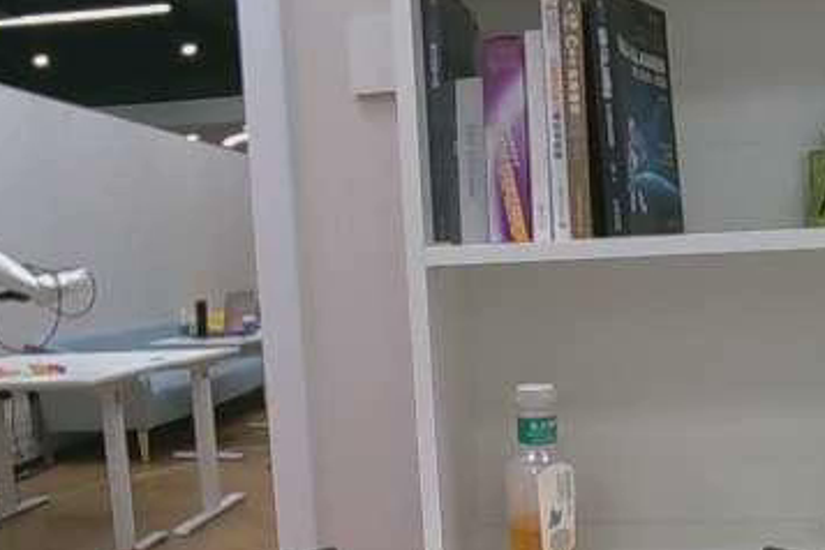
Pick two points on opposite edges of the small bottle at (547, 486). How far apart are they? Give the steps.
True size ≈ 6.7 cm
Endpoints: (506, 488), (573, 486)
Size in pixels = √((573 - 506)² + (488 - 486)²) = 67 px
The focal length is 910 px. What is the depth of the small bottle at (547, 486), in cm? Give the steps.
Distance = focal length · true size / size in pixels = 910 · 6.7 / 67 = 91.0 cm
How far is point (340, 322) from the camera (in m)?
1.143
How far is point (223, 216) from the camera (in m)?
7.388
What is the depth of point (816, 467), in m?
1.093
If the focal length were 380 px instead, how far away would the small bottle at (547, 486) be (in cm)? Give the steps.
Distance = focal length · true size / size in pixels = 380 · 6.7 / 67 = 38.0 cm
